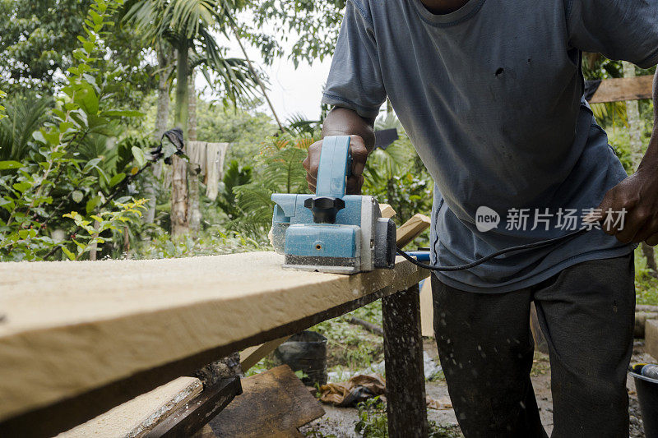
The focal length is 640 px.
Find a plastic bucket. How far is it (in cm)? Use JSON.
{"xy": [305, 356], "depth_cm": 286.8}
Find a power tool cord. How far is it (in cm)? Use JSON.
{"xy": [494, 253], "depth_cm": 148.4}
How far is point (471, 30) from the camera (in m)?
1.375
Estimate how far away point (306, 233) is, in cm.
119.6
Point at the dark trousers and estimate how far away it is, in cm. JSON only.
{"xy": [572, 344], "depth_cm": 139.6}
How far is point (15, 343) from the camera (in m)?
0.725
